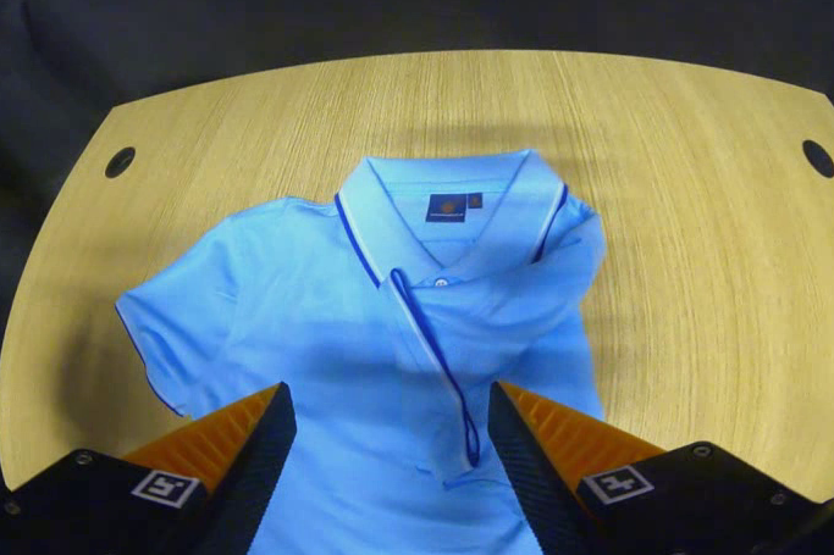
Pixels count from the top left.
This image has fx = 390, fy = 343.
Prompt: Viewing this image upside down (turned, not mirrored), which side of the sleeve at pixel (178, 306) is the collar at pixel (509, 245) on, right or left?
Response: left

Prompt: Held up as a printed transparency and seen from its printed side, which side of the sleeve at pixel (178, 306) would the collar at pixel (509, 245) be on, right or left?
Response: right

